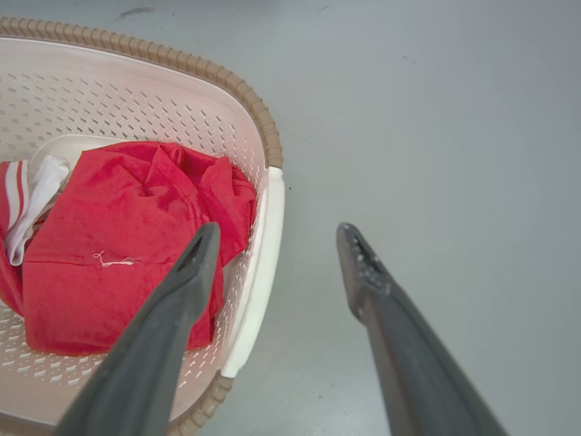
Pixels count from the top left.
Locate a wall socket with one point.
Wall socket not found.
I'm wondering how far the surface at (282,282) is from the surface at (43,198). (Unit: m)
0.241 m.
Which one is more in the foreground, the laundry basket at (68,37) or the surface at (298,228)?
The laundry basket at (68,37).
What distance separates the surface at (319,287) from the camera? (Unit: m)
0.312 m.
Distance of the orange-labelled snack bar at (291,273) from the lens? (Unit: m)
No orange-labelled snack bar in this image.
